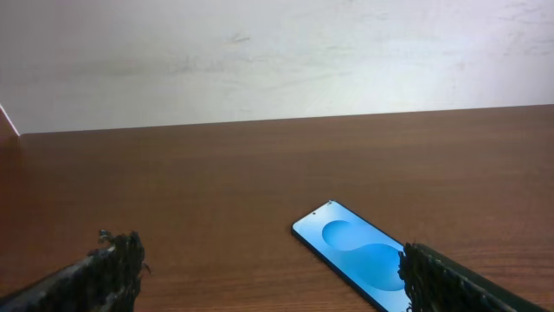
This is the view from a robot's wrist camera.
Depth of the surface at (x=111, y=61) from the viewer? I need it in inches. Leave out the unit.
21.8
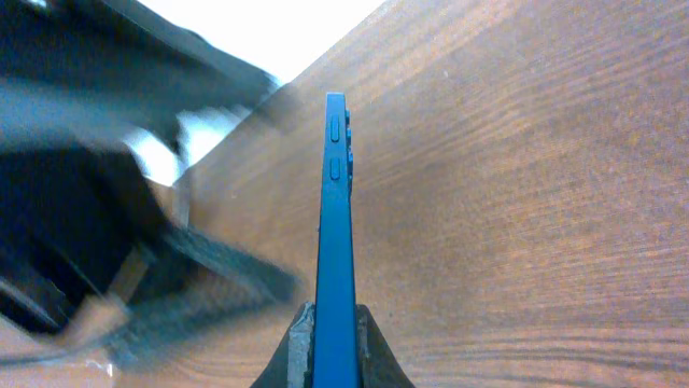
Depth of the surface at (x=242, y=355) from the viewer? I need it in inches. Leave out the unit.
15.4
